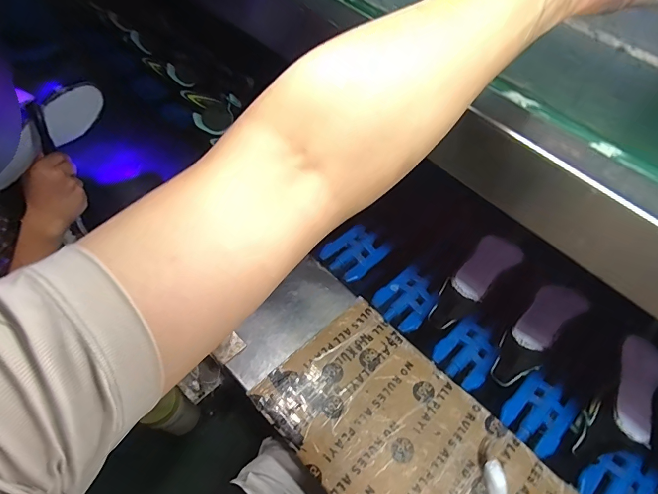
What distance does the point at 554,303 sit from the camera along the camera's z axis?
0.655 meters

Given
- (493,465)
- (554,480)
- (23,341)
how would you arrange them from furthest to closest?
(554,480) → (493,465) → (23,341)

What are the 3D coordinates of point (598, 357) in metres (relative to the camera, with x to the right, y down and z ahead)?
(0.446, 0.185, 0.630)

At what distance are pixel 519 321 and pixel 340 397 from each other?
11.77 inches

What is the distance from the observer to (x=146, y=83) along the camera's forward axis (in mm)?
1088

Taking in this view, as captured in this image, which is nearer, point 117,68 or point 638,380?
point 638,380

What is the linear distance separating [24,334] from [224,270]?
86mm

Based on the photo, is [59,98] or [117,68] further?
[117,68]

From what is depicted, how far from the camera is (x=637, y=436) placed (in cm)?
49.7

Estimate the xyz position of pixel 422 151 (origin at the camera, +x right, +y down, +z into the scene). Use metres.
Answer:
(0.062, -0.061, 0.270)

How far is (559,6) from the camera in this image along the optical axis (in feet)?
0.966

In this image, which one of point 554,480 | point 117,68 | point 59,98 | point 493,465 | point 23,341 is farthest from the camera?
point 117,68

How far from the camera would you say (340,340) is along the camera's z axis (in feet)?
2.049

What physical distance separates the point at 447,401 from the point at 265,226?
1.575 feet

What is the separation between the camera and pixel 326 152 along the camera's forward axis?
237 mm

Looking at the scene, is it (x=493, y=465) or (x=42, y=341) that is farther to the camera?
(x=493, y=465)

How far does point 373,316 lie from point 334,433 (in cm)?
19.6

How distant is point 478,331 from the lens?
677 mm

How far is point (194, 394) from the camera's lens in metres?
0.627

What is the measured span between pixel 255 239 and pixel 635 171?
31.2 centimetres

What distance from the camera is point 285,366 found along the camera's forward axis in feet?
1.968

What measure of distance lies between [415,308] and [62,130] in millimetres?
645

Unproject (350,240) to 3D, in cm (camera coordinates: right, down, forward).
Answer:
(4.3, -0.8, 77.9)
